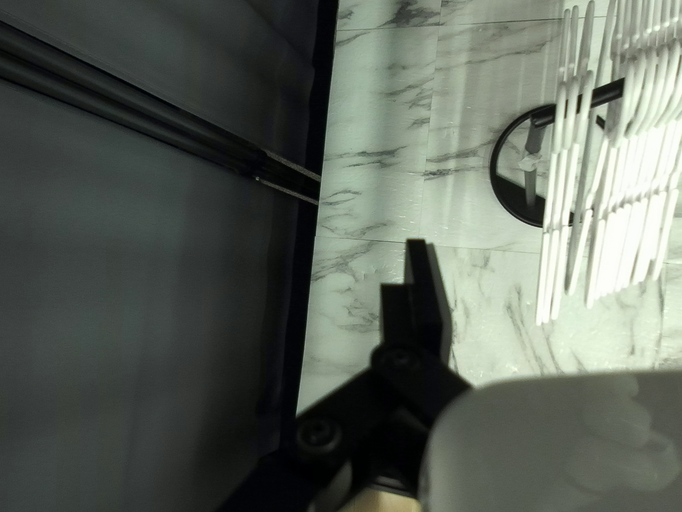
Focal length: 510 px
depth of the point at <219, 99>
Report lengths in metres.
about 0.715m
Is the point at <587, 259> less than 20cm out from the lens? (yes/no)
no
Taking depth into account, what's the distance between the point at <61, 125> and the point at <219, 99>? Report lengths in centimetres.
about 24.6cm
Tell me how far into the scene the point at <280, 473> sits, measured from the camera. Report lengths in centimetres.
about 9.3cm
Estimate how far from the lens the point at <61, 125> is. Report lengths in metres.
about 0.509m
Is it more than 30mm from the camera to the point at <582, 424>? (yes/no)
yes
